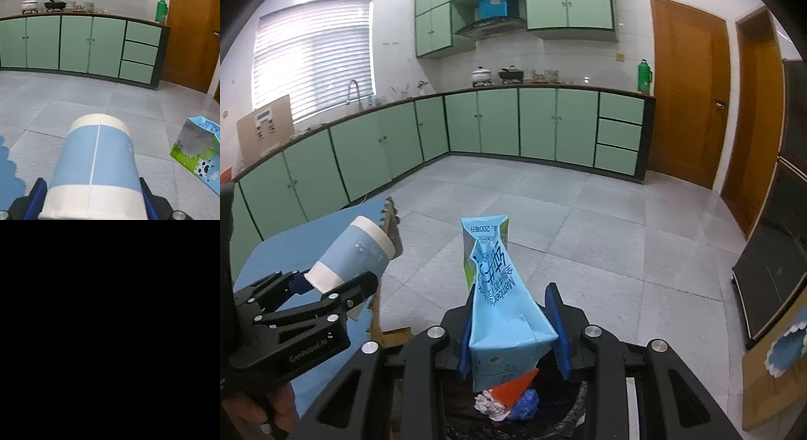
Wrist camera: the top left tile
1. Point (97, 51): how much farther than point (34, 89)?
about 0.9 ft
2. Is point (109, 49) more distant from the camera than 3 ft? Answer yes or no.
yes
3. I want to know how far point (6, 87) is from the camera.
about 5.5 ft
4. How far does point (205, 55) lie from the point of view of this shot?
about 7.6 ft
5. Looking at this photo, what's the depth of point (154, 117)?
about 5.0 ft
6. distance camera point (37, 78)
about 6.5 ft
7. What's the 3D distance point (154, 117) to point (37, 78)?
about 4.6 ft
